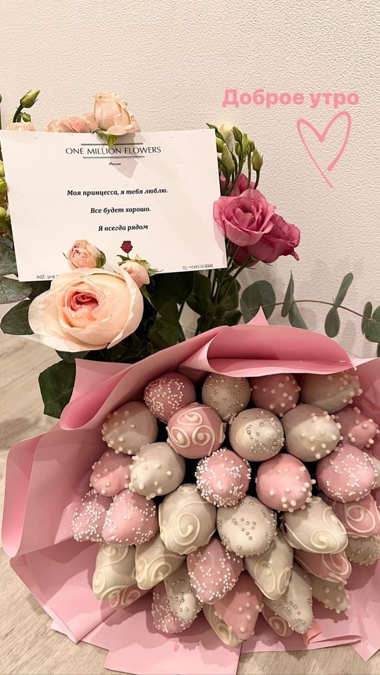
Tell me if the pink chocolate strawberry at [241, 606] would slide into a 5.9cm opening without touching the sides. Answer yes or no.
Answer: yes
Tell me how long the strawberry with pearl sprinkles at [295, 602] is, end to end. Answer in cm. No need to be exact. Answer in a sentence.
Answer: I'd put the strawberry with pearl sprinkles at [295, 602] at 5cm.
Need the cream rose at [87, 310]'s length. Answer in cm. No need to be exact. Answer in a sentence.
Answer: I'd put the cream rose at [87, 310] at 8cm.
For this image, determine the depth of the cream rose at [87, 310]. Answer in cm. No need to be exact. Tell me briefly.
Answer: Around 38cm.
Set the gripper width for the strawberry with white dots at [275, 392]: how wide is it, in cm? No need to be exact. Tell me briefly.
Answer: Around 3cm across.
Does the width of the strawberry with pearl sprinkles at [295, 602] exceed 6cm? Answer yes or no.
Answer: no
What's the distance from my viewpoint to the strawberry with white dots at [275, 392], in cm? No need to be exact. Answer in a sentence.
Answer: The depth is 40cm.
